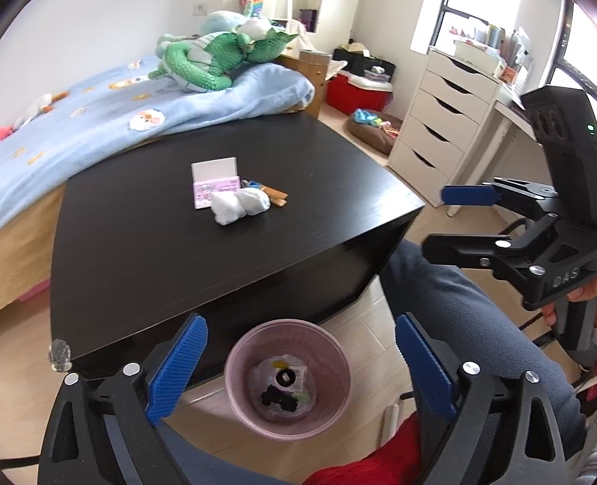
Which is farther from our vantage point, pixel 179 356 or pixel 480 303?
pixel 480 303

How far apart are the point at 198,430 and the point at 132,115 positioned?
738 mm

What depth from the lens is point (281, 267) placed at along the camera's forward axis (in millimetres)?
270

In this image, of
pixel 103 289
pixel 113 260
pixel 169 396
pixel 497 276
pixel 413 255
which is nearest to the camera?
pixel 169 396

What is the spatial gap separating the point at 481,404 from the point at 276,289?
0.978 ft

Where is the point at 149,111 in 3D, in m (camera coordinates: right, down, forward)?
(-0.334, -0.296, 0.418)

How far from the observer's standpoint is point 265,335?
421 millimetres

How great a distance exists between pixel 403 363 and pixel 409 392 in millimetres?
96

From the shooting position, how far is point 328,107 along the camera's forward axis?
1637mm

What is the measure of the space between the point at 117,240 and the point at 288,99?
47.1 centimetres

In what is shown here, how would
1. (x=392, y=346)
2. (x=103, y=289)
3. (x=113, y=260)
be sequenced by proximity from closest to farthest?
1. (x=103, y=289)
2. (x=113, y=260)
3. (x=392, y=346)

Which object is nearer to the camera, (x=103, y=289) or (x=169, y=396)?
(x=169, y=396)

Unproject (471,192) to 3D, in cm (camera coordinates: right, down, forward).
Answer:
(15.4, -4.7, 17.7)

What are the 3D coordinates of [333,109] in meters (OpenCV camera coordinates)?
(0.256, -0.976, 1.610)

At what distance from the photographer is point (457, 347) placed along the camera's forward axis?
22.4 cm

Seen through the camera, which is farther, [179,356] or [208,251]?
[208,251]

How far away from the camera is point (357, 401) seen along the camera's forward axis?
502mm

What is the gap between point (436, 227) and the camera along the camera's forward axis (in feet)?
3.17

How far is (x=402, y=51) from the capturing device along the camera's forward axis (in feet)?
4.03

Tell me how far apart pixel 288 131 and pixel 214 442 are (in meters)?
0.71

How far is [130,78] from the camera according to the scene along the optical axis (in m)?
0.74

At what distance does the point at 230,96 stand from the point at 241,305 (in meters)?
0.46

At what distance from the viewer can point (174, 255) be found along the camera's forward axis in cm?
26.0
